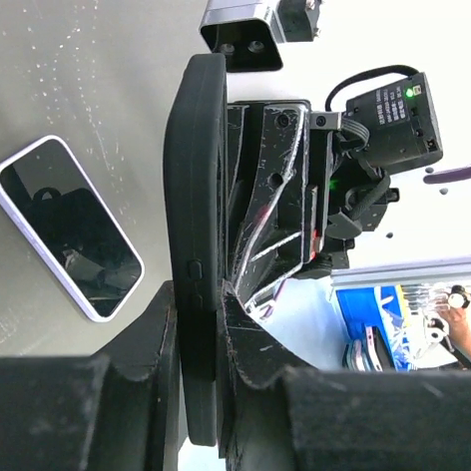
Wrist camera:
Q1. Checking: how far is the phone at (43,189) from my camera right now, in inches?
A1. 11.7

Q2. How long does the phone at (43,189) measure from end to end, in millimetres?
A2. 151

